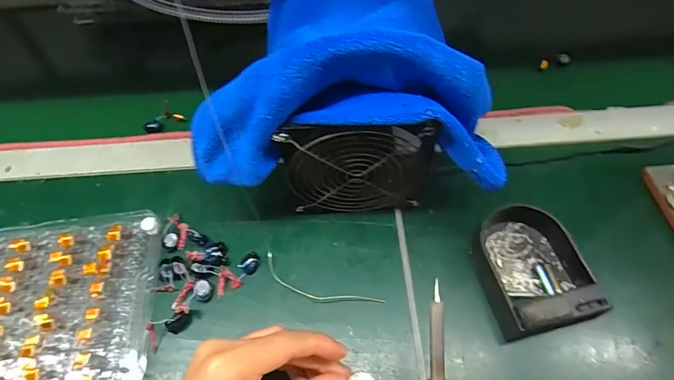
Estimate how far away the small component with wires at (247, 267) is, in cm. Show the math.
Endpoints: (259, 255), (238, 277)
Real size: about 2.7 cm
Apparent size = sqrt((259 - 238)^2 + (277 - 255)^2) = 30 px
Focal length: about 400 px
Distance from the camera = focal length * real size / apparent size = 400 * 2.7 / 30 = 36.0 cm
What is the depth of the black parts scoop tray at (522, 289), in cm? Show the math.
Endpoints: (503, 206), (556, 328)
Real size: about 10.9 cm
Apparent size = sqrt((556 - 503)^2 + (328 - 206)^2) = 133 px
Distance from the camera = focal length * real size / apparent size = 400 * 10.9 / 133 = 32.8 cm
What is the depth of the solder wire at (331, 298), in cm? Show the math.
Endpoints: (267, 252), (384, 302)
Real size: about 11.0 cm
Apparent size = sqrt((384 - 267)^2 + (302 - 252)^2) = 127 px
Distance from the camera = focal length * real size / apparent size = 400 * 11.0 / 127 = 34.6 cm
